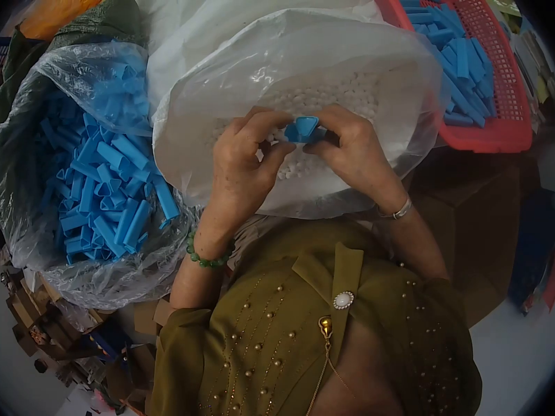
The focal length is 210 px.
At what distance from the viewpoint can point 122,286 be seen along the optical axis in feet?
1.13

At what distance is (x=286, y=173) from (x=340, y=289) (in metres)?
0.19

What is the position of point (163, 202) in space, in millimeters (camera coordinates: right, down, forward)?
(-199, -11, 338)

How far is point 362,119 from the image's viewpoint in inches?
7.95

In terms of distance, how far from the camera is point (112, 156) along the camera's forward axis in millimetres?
273

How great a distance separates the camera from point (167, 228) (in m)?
0.36

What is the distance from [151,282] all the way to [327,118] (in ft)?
1.38

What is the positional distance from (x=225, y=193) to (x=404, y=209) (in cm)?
20.0

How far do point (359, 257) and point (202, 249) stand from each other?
17.5cm

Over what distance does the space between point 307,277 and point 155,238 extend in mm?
301

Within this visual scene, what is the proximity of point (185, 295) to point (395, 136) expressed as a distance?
0.37 m

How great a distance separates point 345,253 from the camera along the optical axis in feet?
0.76

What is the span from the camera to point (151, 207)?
340mm

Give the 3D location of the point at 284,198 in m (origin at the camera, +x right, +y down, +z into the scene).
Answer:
(0.011, -0.013, 0.315)

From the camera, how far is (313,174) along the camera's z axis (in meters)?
0.31

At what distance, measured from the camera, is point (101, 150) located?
276 mm

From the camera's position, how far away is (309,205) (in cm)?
28.3

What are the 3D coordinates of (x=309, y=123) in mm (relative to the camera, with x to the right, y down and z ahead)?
(34, -90, 214)
